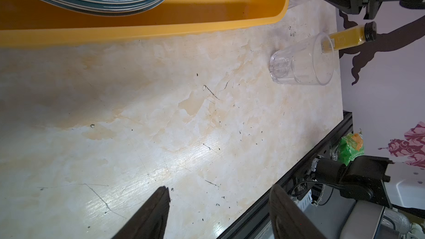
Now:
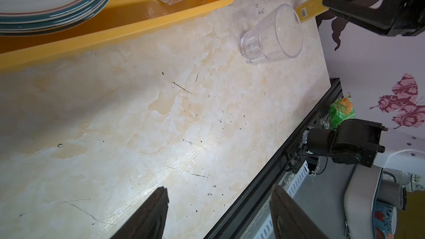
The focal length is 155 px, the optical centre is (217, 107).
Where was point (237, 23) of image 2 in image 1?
[270, 40]
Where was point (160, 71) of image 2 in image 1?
[195, 72]
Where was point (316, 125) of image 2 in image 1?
[325, 154]
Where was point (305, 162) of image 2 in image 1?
[310, 190]
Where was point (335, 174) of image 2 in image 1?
[334, 210]
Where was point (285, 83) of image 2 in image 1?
[303, 107]
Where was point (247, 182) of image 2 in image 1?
[254, 200]
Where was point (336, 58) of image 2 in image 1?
[352, 93]
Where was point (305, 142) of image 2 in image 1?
[313, 169]
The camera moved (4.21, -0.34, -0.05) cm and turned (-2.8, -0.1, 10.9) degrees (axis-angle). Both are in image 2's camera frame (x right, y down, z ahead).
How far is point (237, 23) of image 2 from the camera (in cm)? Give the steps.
Same point in image 1: (270, 40)
Lens distortion: small, but non-square pixels can throw off triangulation
Depth by eye ≈ 31.5 cm
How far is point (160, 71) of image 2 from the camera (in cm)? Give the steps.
Same point in image 1: (195, 72)
Lens distortion: small
With the camera's turn undone = (195, 72) rotated by (2.8, 0.1, -10.9) degrees = (188, 69)
Disparity in x = 188 − 160 = 28 px
Pixels from centre = 188 − 217 = -29 px
Depth = (focal length × move right − pixels from centre × move ahead) ÷ disparity = (155 × 4.21 − (-29) × (-0.05)) ÷ 28 = (652.55 − 1.45) ÷ 28 = 651.1 ÷ 28 = 23.3 cm
